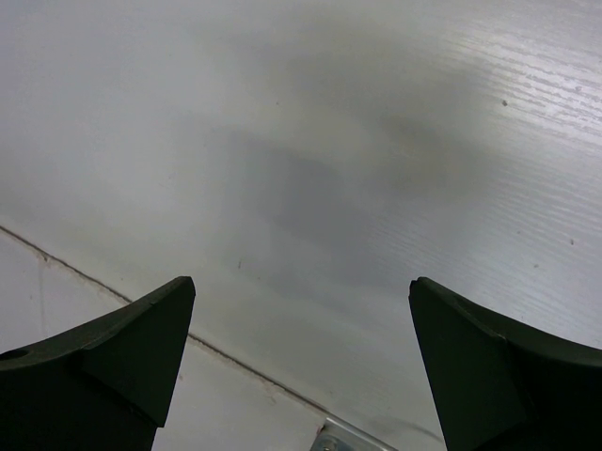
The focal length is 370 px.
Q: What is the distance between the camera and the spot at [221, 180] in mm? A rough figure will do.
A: 242
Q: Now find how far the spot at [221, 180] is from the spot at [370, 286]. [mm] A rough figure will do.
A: 117
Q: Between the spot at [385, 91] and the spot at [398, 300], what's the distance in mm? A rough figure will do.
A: 121
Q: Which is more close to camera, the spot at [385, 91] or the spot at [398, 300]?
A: spot at [385, 91]
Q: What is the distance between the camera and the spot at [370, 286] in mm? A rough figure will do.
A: 229
